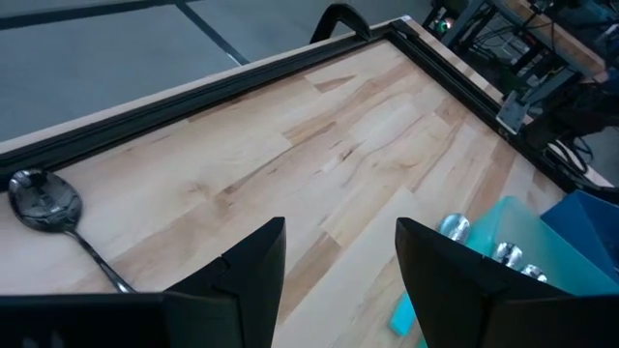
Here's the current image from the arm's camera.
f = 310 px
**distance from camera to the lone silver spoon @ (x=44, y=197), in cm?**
23.0 cm

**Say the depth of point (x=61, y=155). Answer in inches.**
10.2 in

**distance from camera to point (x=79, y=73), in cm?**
130.5 cm

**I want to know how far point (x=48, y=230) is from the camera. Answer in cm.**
23.5 cm

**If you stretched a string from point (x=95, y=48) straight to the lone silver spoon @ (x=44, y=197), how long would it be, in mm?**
1538 mm

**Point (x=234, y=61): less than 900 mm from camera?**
No

